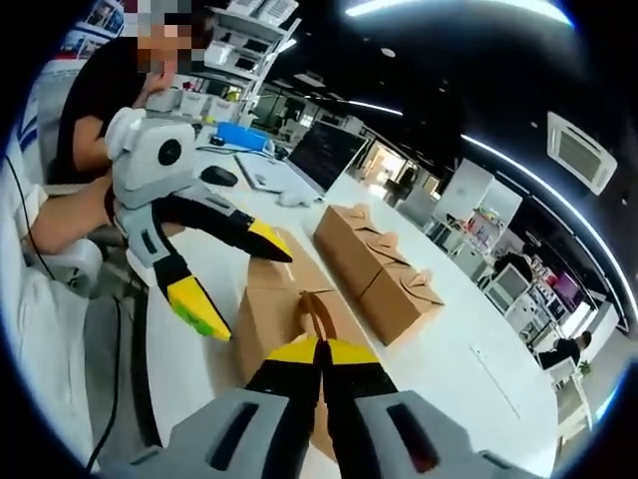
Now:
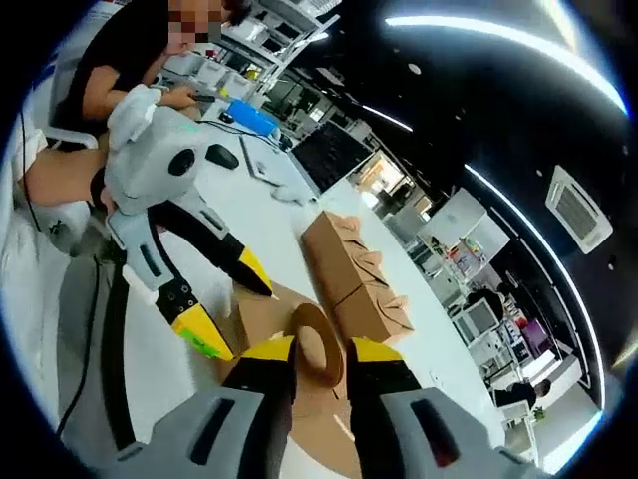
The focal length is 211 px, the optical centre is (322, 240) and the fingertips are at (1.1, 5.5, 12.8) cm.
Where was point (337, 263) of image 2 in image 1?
[353, 253]
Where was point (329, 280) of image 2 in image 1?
[349, 272]
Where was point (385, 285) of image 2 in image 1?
[406, 265]
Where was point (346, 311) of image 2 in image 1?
[372, 298]
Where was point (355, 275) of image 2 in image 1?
[373, 260]
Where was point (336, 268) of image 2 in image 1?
[353, 258]
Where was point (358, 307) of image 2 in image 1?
[383, 292]
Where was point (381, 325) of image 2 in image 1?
[409, 304]
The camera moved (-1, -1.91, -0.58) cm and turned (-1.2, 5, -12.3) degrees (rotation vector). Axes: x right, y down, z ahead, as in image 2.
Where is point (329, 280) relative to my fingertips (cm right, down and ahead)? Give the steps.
In image 1: (349, 272)
Lens distortion: small
Without the rotation = (349, 272) rotated by (1.2, -5, 12.3) degrees = (324, 270)
Shift in y = 270 - 280 = -10 px
Pixels from centre = 270 - 240 = 30 px
Depth = (focal length * move down - pixels from centre * move ahead) / shift = (211 * (-1.91) - 30 * (-0.58)) / (-10) = (-403.01 - (-17.4)) / (-10) = -385.61 / (-10) = 38.6 cm
Right of the camera ~ 1.3 cm
Down from the camera ~ 7.5 cm
Offset = (right, down, depth) - fingertips = (1.3, 7.5, 38.6) - (1.1, 5.5, 12.8) = (0.2, 2.0, 25.8) cm
Would the fingertips close on that exact spot? no
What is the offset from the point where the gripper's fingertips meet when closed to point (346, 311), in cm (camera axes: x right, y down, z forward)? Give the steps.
In image 1: (372, 298)
Lens distortion: small
Without the rotation = (372, 298) rotated by (1.2, -5, 12.3) degrees = (340, 300)
Shift in y = 300 - 311 = -11 px
Pixels from centre = 300 - 240 = 60 px
Depth = (focal length * move down - pixels from centre * move ahead) / shift = (211 * (-1.91) - 60 * (-0.58)) / (-11) = (-403.01 - (-34.8)) / (-11) = -368.21 / (-11) = 33.5 cm
Right of the camera ~ 4.0 cm
Down from the camera ~ 11.9 cm
Offset = (right, down, depth) - fingertips = (4.0, 11.9, 33.5) - (1.1, 5.5, 12.8) = (2.9, 6.4, 20.7) cm
Would the fingertips close on that exact spot? no
